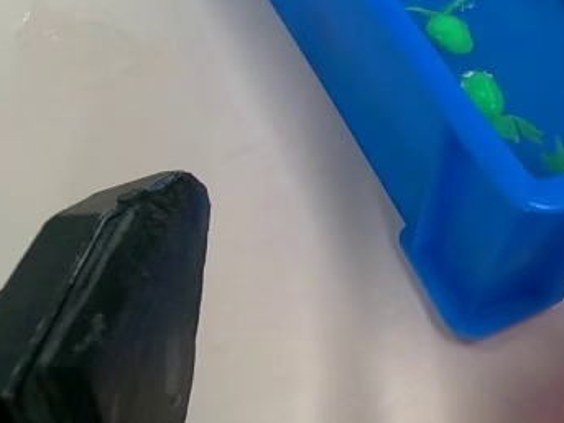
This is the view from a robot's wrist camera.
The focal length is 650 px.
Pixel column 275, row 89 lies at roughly 276 millimeters from the camera.
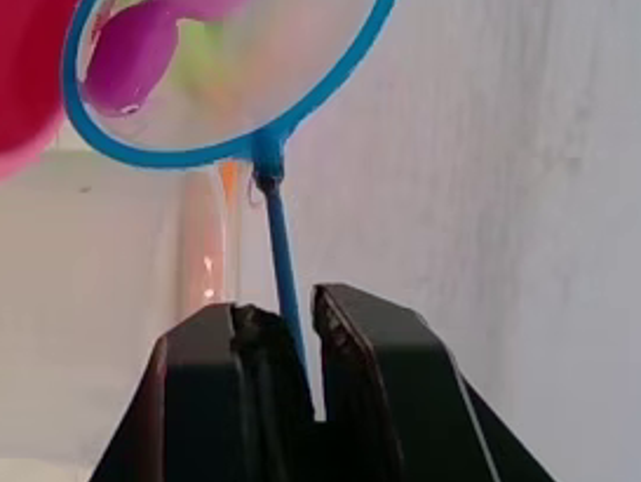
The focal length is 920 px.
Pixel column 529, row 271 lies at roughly 672 millimeters from the camera.
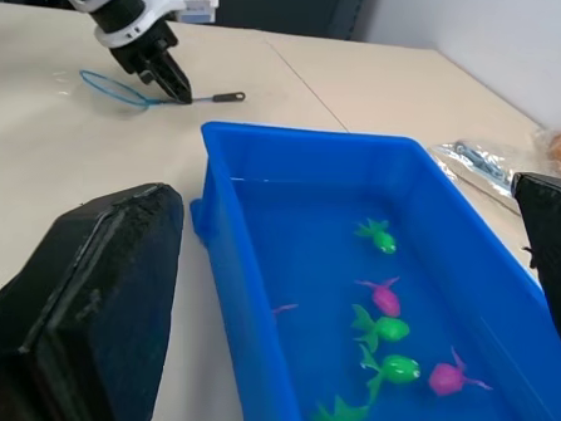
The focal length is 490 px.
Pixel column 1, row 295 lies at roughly 62 millimeters from the camera.
